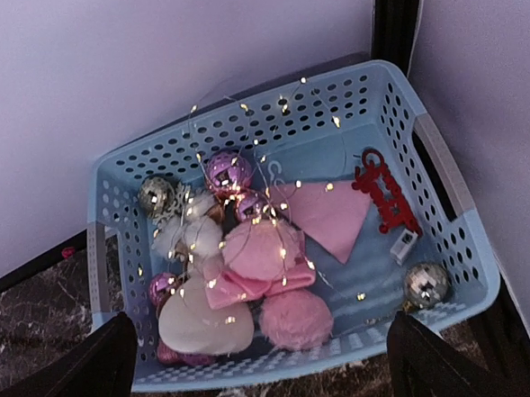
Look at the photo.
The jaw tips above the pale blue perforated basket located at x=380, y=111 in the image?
No.

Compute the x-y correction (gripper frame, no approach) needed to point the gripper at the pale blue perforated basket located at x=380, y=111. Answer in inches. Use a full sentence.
In the gripper frame, pointing the fingers straight at the pale blue perforated basket located at x=380, y=111 calls for a shift of 4 in right and 1 in up.

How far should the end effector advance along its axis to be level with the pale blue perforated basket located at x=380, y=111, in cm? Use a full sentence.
The pale blue perforated basket located at x=380, y=111 lies ahead of the gripper tips, along the gripper axis, by 22 cm.

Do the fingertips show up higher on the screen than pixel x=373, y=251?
No.

